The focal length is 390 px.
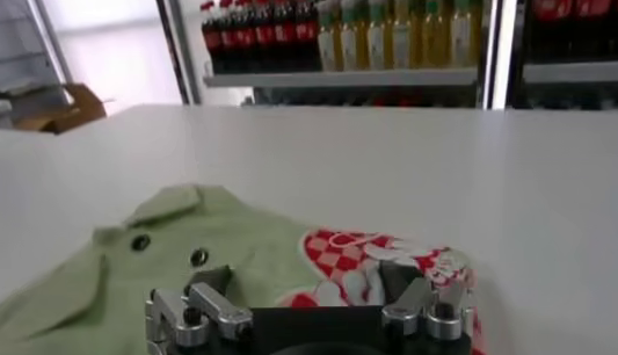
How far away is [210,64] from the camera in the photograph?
4.503ft

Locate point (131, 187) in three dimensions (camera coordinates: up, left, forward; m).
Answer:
(-0.012, 0.215, 0.457)

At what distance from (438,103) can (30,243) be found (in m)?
1.103

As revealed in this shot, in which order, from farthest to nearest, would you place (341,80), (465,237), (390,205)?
(341,80), (390,205), (465,237)

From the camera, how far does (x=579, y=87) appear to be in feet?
3.422

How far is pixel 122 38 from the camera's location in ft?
7.758

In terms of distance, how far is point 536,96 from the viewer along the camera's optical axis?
1.117m

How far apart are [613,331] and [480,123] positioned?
304mm

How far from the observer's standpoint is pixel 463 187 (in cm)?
36.2

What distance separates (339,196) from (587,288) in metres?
0.206

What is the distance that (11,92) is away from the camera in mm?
2527

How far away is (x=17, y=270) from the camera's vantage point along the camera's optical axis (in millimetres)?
334

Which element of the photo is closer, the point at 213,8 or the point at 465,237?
the point at 465,237

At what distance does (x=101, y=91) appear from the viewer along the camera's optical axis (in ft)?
8.714

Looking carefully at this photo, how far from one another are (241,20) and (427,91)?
61.6 centimetres

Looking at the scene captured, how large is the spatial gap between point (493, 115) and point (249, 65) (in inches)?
36.92

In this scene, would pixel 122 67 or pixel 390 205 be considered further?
pixel 122 67

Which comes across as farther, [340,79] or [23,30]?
[23,30]

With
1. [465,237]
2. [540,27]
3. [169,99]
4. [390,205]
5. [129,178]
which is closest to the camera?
[465,237]

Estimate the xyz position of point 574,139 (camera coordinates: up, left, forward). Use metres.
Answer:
(0.039, -0.276, 0.408)

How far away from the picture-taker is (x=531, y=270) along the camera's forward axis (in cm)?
26.2

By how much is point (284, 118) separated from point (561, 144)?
35.7cm

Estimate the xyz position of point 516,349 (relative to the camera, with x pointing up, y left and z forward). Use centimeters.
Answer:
(-9.5, -11.5, 21.2)
